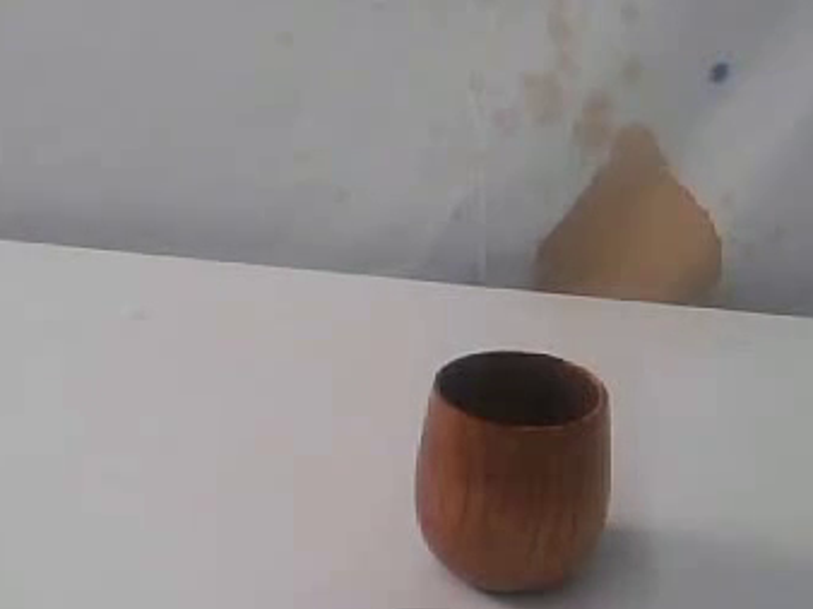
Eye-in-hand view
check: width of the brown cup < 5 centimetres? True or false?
false
